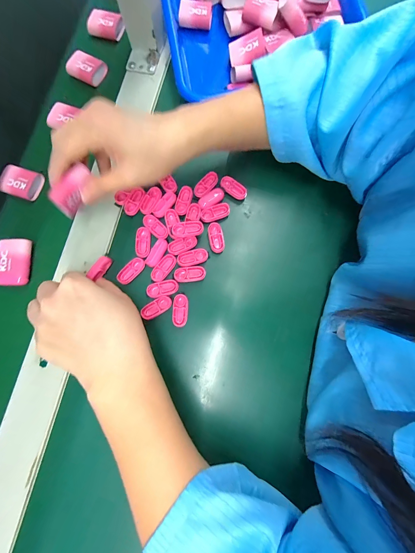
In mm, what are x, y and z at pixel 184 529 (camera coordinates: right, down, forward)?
(-15, 160, 154)

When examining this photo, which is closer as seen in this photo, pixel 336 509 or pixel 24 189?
pixel 336 509

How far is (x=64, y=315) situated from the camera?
0.184 meters

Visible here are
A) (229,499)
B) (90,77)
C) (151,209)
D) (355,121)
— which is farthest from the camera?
(90,77)

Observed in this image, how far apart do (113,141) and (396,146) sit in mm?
234

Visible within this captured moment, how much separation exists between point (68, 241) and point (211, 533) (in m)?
0.297

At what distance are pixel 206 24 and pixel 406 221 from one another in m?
0.353

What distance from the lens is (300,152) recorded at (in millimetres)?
252

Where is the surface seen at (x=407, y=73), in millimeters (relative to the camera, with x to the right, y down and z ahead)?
(145, -148, 177)

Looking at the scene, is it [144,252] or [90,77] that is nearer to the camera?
[144,252]

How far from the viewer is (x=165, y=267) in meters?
0.268

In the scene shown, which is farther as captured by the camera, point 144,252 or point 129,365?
point 144,252

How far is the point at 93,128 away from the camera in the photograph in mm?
193

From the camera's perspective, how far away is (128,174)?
0.220m

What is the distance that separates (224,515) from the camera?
15.8 centimetres

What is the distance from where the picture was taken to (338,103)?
220mm

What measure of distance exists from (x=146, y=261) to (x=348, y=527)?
0.871 feet

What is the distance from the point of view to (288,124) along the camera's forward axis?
8.98 inches

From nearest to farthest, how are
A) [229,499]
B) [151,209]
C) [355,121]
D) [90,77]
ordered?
1. [229,499]
2. [355,121]
3. [151,209]
4. [90,77]

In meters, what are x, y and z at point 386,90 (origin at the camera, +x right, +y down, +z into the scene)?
(0.137, -0.144, 0.188)

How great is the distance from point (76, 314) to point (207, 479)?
5.98 inches

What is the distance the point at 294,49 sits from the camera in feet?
0.784

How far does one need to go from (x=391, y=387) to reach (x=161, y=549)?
0.184 m
